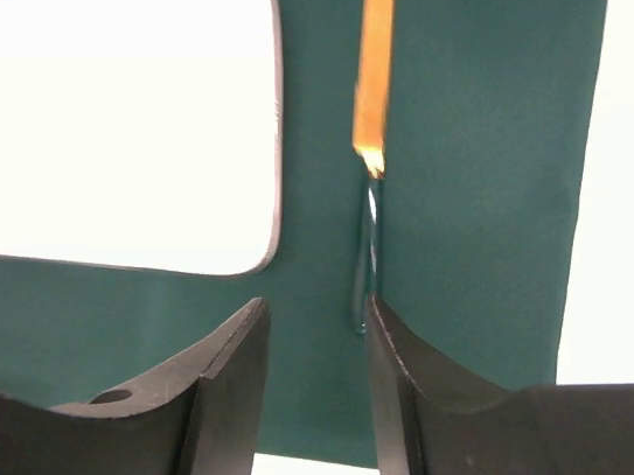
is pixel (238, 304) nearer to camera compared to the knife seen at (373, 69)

no

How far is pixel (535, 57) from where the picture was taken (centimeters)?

21.4 cm

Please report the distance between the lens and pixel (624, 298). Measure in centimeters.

21.4 cm

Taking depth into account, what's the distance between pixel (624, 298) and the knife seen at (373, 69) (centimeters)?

17.0 cm

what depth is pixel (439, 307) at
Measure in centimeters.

23.9 cm

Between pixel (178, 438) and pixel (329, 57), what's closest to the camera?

pixel (178, 438)

